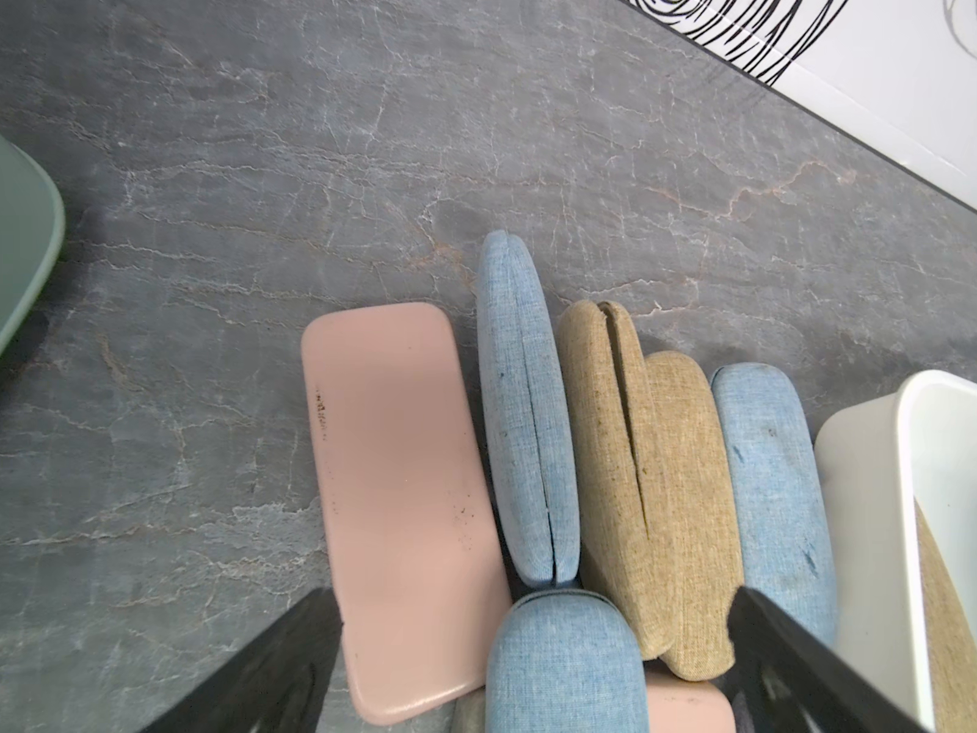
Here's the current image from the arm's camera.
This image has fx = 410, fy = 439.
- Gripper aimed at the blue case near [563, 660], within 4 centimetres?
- nope
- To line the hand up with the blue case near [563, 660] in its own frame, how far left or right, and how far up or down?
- right 10 millimetres; down 66 millimetres
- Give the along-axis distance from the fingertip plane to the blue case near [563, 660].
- 26 millimetres
